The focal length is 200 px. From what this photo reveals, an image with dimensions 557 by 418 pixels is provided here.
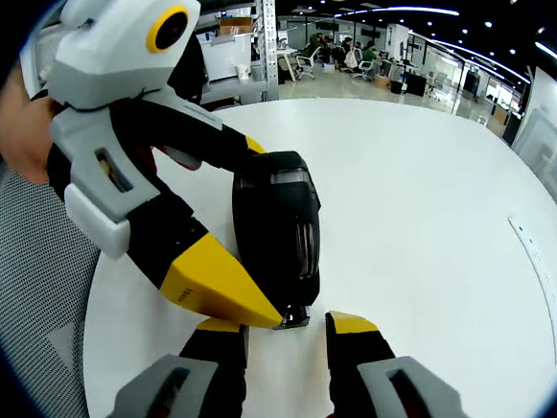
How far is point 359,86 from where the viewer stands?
3.42 m

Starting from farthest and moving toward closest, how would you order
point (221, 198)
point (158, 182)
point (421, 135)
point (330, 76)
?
point (330, 76) > point (421, 135) > point (221, 198) > point (158, 182)

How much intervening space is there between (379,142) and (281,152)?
0.813ft

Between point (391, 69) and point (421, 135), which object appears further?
point (391, 69)

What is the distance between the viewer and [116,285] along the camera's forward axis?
0.478 ft

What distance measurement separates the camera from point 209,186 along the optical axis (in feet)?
0.77

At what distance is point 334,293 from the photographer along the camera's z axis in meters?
0.14

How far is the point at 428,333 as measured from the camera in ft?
0.34

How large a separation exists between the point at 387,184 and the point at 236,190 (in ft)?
0.62

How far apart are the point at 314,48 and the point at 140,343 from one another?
510.6 cm

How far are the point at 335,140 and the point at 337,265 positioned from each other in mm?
205

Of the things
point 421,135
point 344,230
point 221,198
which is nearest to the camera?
point 344,230

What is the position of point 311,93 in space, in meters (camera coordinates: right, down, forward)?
(0.539, -1.954, 3.012)

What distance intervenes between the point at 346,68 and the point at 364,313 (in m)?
5.66

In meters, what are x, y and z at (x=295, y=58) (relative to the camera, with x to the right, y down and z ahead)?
(0.360, -3.291, 3.562)

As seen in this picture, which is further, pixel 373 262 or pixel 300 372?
pixel 373 262

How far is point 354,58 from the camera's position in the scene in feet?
12.48

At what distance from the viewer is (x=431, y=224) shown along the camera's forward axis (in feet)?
0.57

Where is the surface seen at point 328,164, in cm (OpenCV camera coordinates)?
(6.2, -5.6, 24.7)

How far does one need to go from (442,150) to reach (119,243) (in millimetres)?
441

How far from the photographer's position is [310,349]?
11.2cm

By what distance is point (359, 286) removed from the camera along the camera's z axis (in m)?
0.14

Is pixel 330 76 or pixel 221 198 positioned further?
pixel 330 76
